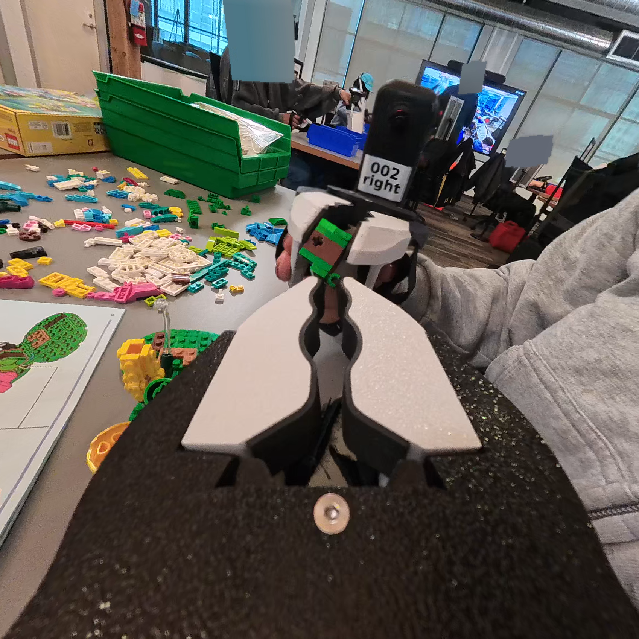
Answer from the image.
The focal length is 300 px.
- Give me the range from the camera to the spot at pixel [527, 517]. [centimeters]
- About 5.4cm.
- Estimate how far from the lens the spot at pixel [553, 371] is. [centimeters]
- It's about 18.4cm away.
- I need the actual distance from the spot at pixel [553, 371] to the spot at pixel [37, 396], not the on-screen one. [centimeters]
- approx 31.1cm
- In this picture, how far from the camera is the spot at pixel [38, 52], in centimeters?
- It's about 320.2cm away.
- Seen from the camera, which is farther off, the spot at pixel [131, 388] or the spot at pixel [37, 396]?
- The farther one is the spot at pixel [37, 396].
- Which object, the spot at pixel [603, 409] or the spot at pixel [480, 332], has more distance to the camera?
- The spot at pixel [480, 332].
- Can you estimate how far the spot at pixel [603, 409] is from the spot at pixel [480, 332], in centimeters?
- The distance is about 18.8cm.
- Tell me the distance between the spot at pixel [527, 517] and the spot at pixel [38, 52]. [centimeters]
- About 528.7cm.
